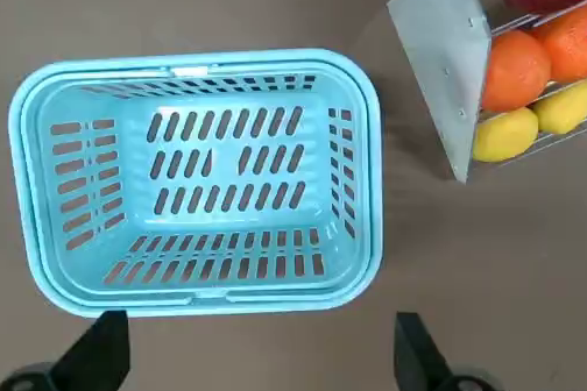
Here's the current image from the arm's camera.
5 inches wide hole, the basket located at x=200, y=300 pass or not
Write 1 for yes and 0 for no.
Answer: 0
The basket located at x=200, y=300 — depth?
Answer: 41.8 centimetres
